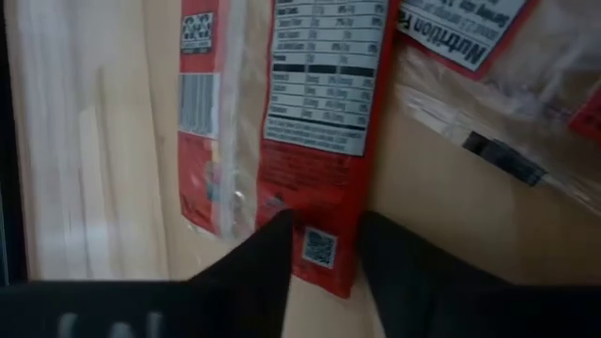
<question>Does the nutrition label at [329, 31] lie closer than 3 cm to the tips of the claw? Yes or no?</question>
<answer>No.</answer>
